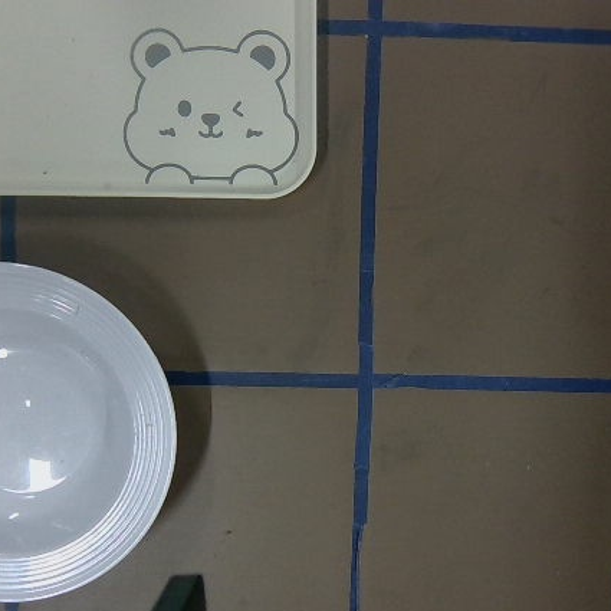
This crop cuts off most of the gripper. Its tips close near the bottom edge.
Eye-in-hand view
### how far in front of the tool tip is the white round plate at pixel x=33, y=423, along the approach
Report lengths in inches. Digits only.
11.7

### how far in front of the tool tip is the tray at pixel x=56, y=97, along the approach
Report lengths in inches. Digits only.
12.0

### left/right + up/down from the gripper's centerline to the tray at pixel x=56, y=97
Report lengths in inches. Digits only. Count right and up as positive.
(-8.3, 7.5)

